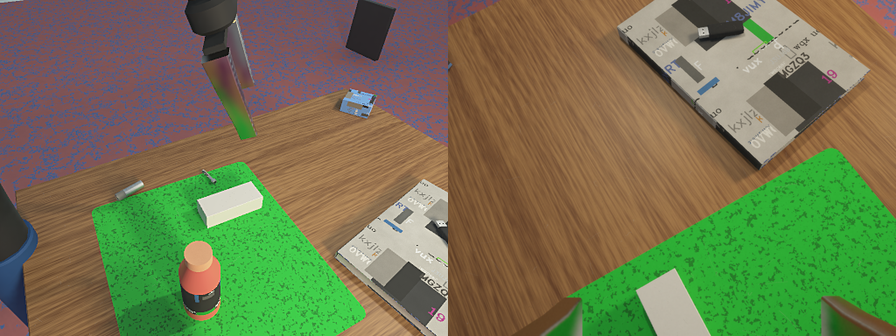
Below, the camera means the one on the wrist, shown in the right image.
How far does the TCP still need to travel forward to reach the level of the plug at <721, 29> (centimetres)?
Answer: 27.0
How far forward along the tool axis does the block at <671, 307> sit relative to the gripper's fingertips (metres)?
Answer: 0.167
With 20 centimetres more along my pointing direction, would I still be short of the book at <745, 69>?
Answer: yep
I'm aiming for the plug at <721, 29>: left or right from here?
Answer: right
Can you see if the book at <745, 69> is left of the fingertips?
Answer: nope
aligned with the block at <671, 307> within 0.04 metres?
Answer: nope
